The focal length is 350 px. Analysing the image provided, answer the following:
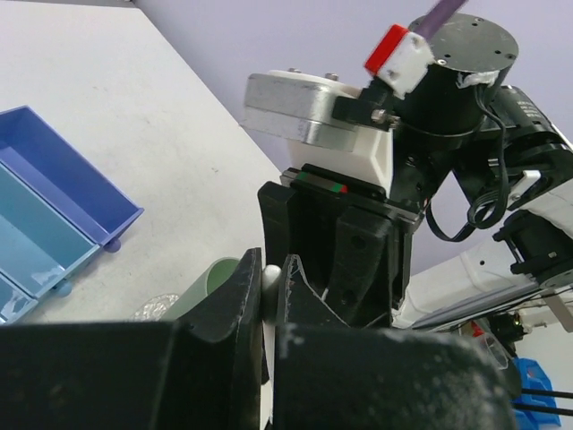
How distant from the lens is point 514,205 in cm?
24.3

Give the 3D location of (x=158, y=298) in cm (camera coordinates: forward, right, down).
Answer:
(45.0, -16.2, 10.2)

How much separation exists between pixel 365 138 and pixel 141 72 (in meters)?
0.634

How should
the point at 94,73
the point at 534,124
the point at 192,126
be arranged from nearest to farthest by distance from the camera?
the point at 534,124 < the point at 94,73 < the point at 192,126

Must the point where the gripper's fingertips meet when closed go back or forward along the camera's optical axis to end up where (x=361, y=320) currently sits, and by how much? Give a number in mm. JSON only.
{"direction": "forward", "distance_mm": 58}

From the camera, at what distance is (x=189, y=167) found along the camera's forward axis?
0.616 metres

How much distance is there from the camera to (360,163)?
16.3 centimetres

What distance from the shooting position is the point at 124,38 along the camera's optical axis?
66.4 centimetres

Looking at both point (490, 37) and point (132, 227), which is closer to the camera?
point (490, 37)

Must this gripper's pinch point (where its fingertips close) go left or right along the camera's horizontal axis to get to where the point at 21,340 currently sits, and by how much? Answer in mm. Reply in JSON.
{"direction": "left", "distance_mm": 19}

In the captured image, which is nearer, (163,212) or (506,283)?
(506,283)

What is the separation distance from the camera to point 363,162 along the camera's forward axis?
16.1 cm

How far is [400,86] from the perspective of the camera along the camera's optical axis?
15.1cm

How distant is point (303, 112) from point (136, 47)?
686 millimetres

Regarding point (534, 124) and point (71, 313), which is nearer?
point (534, 124)

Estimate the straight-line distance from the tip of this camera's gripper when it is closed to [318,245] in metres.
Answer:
0.069

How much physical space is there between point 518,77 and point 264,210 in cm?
63.2

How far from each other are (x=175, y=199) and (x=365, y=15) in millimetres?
487

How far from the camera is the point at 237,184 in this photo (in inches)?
27.18

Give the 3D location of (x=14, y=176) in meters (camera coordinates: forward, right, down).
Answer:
(0.331, -0.257, -0.041)

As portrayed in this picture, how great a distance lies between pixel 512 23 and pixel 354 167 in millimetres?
610

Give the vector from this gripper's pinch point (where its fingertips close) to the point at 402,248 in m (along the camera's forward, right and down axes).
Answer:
(0.041, 0.069, -0.001)

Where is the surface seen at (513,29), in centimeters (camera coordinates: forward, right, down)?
(57.9, 38.1, -31.6)

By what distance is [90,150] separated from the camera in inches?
19.32

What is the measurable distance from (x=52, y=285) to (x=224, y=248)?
29.4 cm

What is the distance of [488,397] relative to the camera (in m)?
0.029

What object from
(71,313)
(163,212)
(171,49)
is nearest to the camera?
(71,313)
